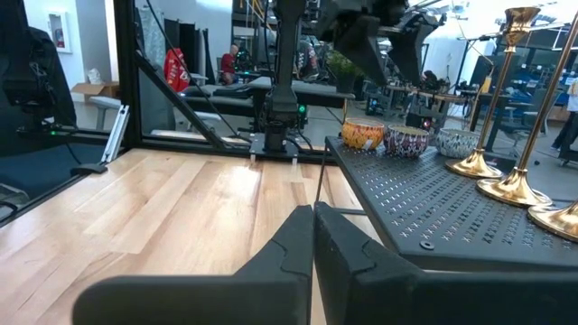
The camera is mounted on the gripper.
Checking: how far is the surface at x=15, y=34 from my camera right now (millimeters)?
735 mm.

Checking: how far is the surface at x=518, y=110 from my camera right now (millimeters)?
3585 mm.

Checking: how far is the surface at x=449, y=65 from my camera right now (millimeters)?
3447 mm.

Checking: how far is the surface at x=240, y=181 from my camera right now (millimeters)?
611 mm.

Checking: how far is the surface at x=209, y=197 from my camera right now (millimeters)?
531 mm.

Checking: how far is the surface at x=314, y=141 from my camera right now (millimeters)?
1018 mm.

